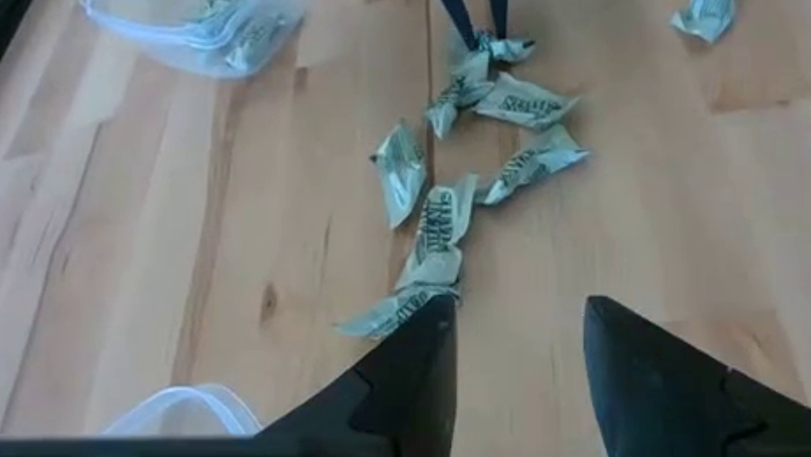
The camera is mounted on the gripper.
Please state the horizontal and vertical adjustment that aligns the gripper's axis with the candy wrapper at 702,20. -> 4.0 inches right, 2.1 inches up
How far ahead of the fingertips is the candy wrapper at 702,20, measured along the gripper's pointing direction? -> 7.8 inches
